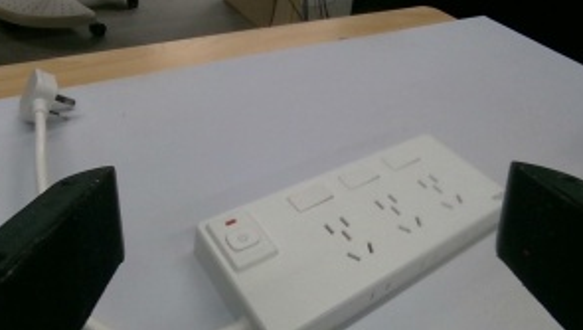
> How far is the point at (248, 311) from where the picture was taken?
22.1 centimetres
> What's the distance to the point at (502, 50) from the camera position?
59.0 centimetres
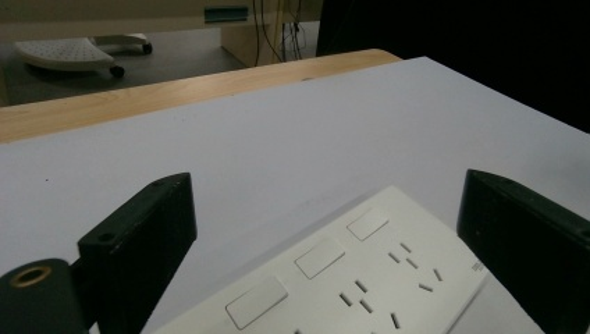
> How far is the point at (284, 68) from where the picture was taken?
47.2 centimetres
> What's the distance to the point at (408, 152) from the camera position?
31.5 centimetres
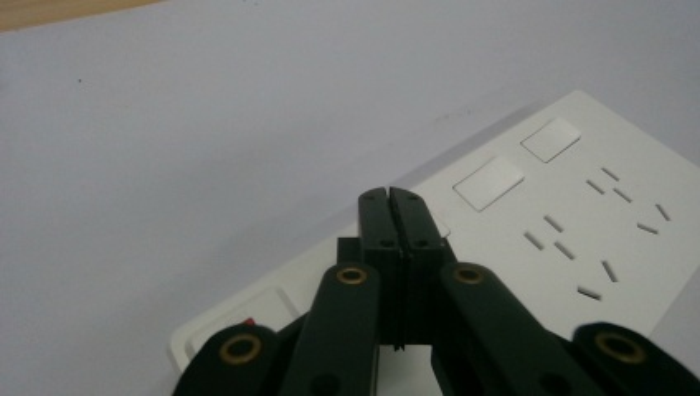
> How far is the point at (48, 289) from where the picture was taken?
12.4 centimetres
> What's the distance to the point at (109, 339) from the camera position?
11.7 centimetres
